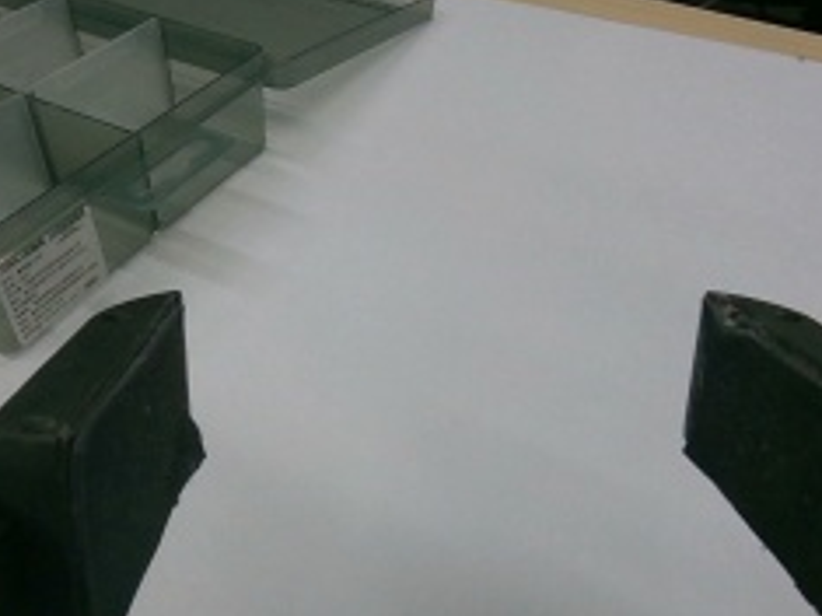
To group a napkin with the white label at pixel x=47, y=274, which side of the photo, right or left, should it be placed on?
left

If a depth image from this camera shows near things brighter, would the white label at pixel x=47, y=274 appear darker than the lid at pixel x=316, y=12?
no

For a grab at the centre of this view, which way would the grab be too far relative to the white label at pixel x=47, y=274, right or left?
right

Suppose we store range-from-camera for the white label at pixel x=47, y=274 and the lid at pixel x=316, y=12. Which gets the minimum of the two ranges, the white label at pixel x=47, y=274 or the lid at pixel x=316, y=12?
the white label

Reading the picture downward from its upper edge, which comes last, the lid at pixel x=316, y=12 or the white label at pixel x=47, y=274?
the white label

